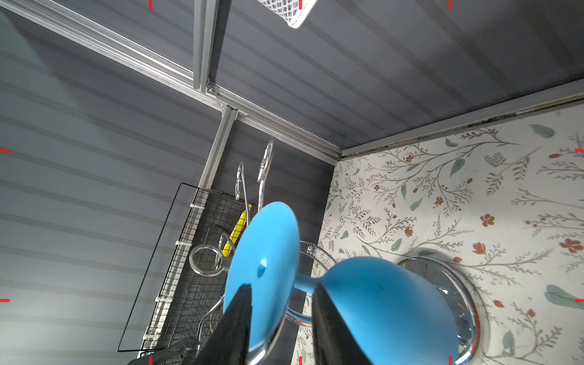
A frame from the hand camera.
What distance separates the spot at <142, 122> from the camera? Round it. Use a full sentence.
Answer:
From the viewpoint of this photo, the spot at <142, 122> is 51 cm away.
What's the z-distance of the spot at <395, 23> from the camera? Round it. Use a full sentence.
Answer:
The picture puts the spot at <395, 23> at a depth of 28 cm.
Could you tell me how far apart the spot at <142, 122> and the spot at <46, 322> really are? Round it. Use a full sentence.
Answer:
In the real scene, the spot at <142, 122> and the spot at <46, 322> are separated by 44 cm, point to point.
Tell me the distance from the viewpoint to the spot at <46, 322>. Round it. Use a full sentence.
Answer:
The depth of the spot at <46, 322> is 42 cm.
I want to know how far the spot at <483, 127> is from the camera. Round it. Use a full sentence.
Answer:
In this image, the depth of the spot at <483, 127> is roughly 33 cm.
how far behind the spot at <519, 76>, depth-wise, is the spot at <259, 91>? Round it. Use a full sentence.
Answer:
The distance from the camera to the spot at <259, 91> minus the distance to the spot at <519, 76> comes out to 23 cm.
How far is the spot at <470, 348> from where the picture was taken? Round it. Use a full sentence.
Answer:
Looking through the camera, the spot at <470, 348> is about 26 cm away.
